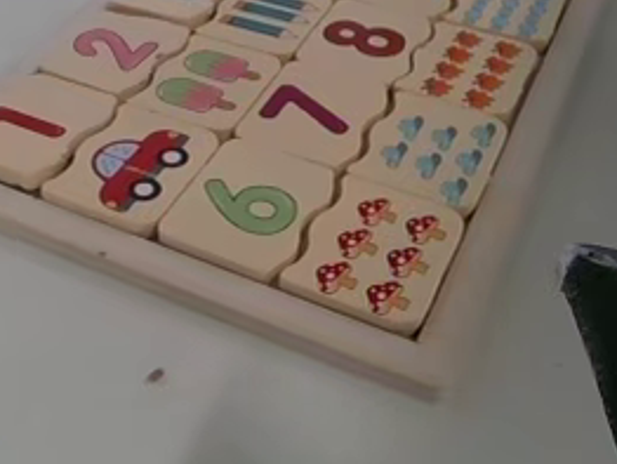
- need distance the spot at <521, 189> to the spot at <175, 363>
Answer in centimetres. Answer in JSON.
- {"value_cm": 9.1}
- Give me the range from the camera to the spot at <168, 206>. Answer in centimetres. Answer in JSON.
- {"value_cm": 19.6}
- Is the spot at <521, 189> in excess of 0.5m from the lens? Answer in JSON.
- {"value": false}
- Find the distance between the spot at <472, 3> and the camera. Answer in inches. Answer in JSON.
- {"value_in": 10.7}
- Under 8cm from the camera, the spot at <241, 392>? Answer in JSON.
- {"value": false}
